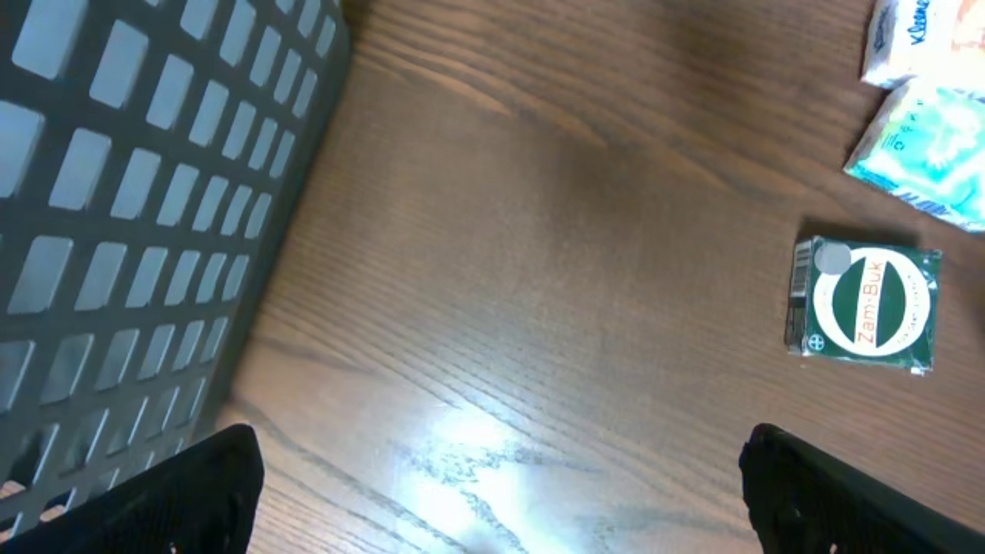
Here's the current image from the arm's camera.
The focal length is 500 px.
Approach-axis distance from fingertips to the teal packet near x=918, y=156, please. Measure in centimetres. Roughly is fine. 18 centimetres
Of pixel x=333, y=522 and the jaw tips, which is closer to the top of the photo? The jaw tips
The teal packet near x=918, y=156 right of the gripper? Yes
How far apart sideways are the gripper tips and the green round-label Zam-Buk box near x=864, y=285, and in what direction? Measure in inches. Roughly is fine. Right by 8 inches
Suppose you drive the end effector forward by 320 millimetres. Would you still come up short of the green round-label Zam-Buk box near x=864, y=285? No
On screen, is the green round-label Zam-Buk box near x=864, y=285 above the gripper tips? Yes
